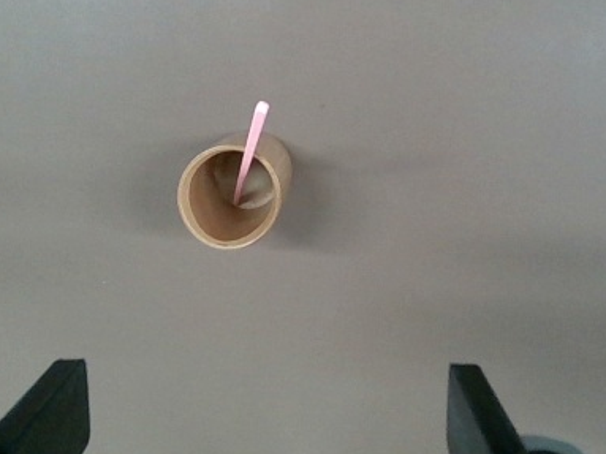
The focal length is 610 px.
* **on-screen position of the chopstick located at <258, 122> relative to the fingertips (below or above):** Above
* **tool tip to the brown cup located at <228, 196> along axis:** 41.3 cm
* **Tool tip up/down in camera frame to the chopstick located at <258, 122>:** Up
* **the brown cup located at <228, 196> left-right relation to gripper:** Left
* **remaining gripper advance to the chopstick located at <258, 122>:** 24.1 cm
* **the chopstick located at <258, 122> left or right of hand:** Left
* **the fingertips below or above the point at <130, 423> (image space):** Above
